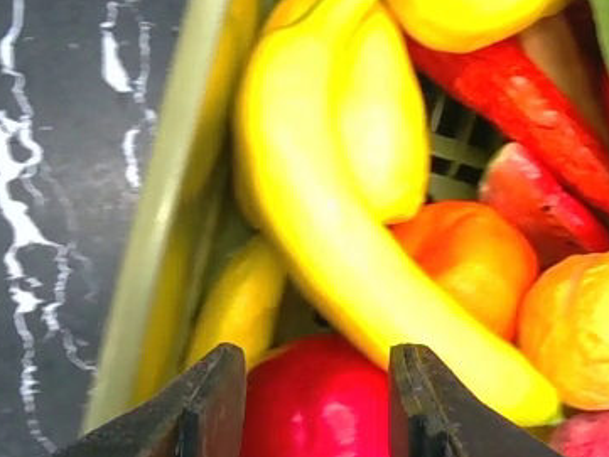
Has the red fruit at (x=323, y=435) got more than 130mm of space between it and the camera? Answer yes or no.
Yes.
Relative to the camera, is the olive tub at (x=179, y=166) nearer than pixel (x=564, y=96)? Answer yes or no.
Yes.
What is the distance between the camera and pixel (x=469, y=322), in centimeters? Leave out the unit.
22
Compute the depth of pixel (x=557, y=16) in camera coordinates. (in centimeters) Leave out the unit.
28
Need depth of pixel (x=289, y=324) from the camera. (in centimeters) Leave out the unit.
28
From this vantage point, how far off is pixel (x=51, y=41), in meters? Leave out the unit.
0.33
